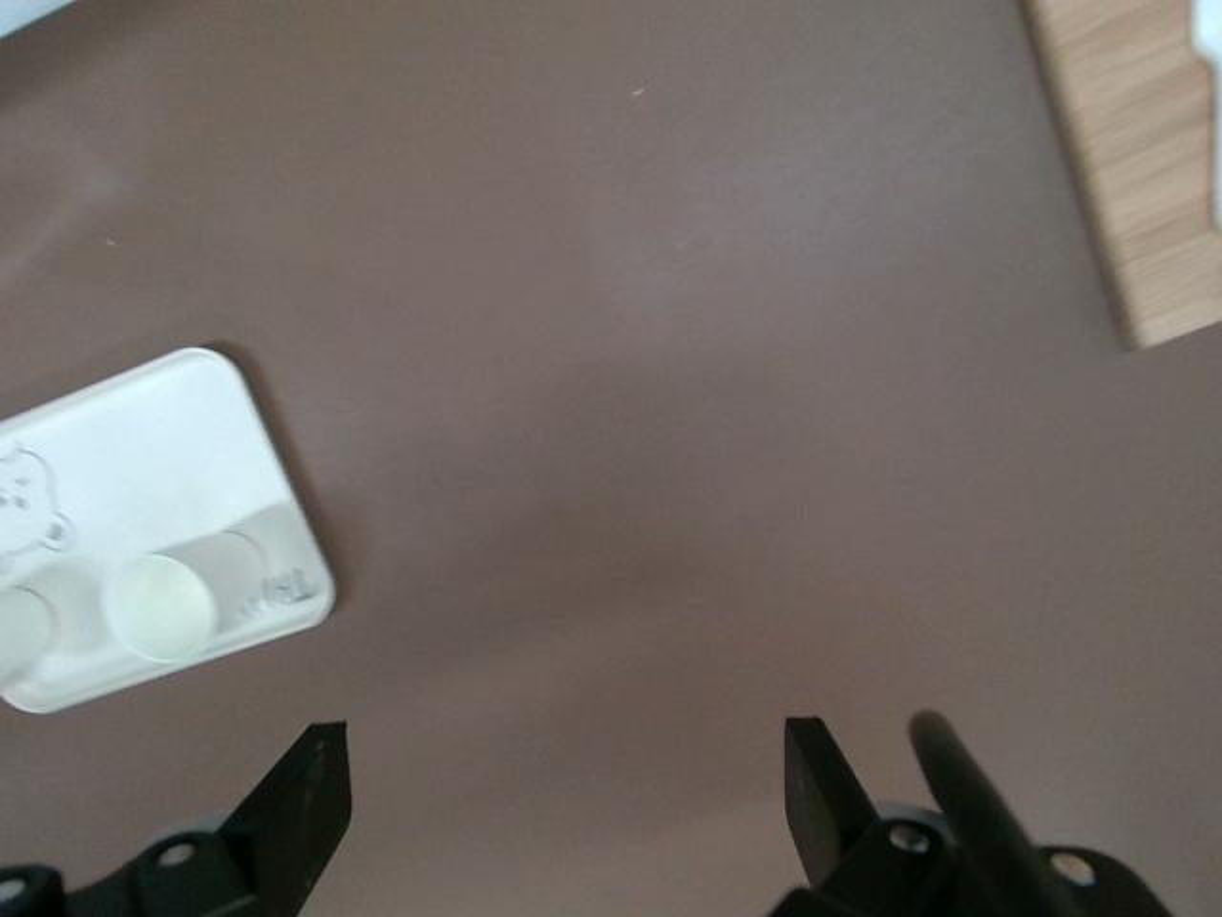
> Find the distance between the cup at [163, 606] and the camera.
approx. 475 mm
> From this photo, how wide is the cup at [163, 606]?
approx. 67 mm
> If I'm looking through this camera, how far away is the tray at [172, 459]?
approx. 547 mm
